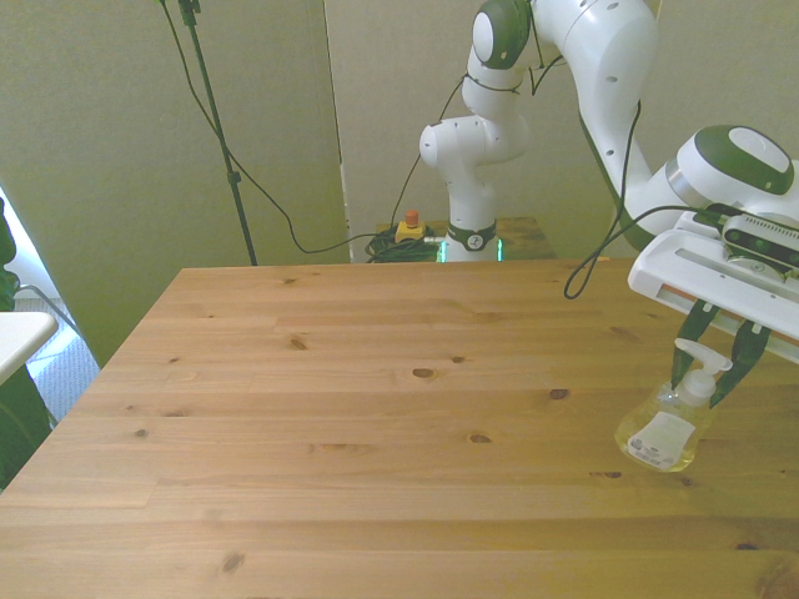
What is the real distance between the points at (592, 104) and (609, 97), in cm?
2.4
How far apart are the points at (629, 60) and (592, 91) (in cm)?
5.6
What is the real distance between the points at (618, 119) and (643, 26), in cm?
11.0
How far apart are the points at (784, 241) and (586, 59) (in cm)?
33.7
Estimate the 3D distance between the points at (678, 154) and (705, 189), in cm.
5.7
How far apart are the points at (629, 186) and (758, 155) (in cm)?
15.4
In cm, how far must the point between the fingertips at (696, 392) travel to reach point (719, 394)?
1.8
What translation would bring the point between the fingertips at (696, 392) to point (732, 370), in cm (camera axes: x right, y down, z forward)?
3.1, -1.9, 0.0
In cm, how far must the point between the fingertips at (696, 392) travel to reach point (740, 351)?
5.9
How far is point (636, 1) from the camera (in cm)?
61.1
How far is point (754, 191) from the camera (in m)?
0.511
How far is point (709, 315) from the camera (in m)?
0.462
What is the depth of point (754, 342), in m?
0.438
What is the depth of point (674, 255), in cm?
50.7
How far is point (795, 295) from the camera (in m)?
0.465
